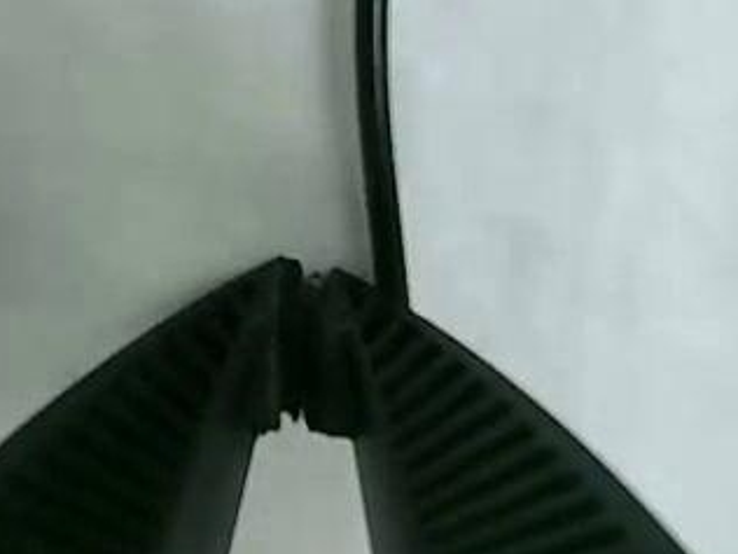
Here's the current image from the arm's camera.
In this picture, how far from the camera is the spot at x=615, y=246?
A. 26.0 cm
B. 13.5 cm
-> B. 13.5 cm
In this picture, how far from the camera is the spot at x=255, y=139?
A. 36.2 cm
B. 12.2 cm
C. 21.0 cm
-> B. 12.2 cm
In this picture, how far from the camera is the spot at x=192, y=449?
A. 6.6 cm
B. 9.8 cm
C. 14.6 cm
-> B. 9.8 cm
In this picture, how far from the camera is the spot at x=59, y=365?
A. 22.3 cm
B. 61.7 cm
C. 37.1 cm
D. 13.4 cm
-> D. 13.4 cm
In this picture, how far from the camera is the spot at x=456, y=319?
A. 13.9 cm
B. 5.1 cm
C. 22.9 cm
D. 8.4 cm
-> A. 13.9 cm
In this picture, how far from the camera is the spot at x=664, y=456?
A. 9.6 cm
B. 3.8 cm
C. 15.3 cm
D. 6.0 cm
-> C. 15.3 cm
